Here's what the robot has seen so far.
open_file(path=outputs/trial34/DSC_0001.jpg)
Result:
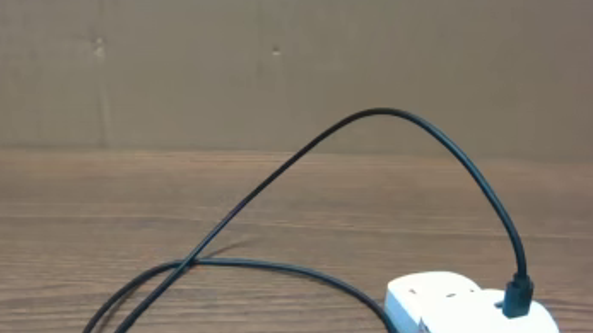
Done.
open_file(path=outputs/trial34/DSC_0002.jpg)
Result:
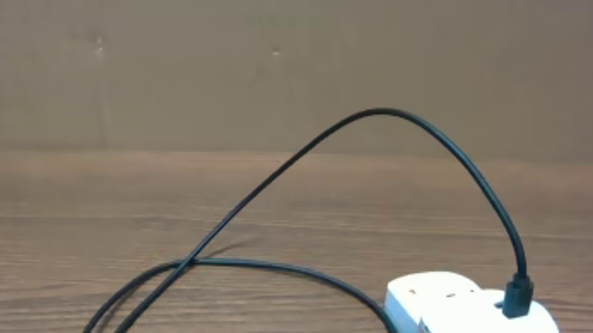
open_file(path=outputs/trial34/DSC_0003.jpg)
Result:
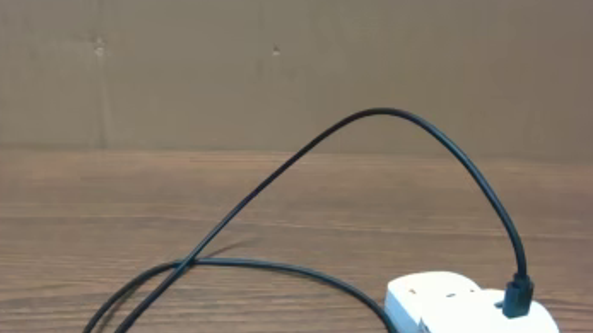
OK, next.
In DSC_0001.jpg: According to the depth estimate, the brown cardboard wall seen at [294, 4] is 57.0 cm from the camera.
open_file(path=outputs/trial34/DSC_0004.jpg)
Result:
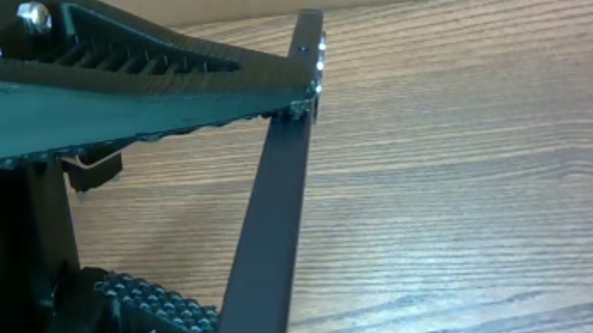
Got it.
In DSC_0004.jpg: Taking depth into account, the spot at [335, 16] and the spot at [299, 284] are 24.0 cm apart.
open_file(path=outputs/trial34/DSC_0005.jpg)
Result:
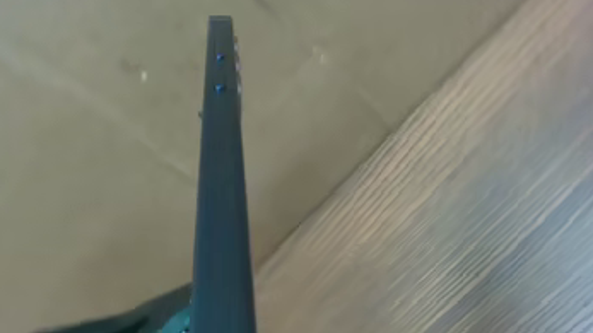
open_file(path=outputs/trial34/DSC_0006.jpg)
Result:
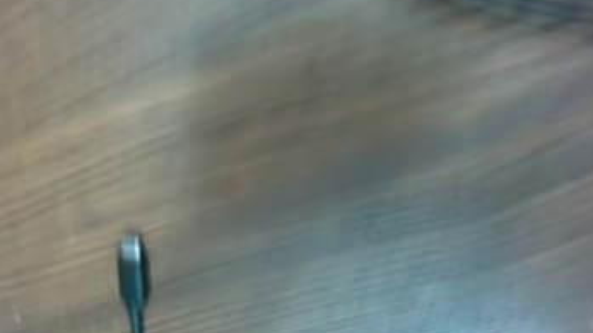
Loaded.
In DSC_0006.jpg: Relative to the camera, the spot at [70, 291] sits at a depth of 22.3 cm.
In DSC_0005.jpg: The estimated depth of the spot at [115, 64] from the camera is 37.5 cm.
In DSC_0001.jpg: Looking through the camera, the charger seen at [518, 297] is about 30.1 cm away.
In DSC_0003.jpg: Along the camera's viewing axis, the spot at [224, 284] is 40.8 cm out.
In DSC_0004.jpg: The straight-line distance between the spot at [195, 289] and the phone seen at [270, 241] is 32.6 cm.
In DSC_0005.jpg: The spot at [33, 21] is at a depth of 33.5 cm.
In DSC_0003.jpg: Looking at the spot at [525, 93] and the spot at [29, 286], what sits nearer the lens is the spot at [29, 286].
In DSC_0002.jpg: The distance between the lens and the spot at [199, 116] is 61.4 cm.
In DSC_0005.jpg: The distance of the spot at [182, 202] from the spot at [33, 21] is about 19.1 cm.
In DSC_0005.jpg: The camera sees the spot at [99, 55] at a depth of 36.7 cm.
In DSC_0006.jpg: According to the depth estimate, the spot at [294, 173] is 20.4 cm from the camera.
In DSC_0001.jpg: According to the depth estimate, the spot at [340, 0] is 57.1 cm from the camera.
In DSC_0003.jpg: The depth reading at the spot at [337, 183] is 56.8 cm.
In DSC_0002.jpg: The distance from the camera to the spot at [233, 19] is 57.4 cm.
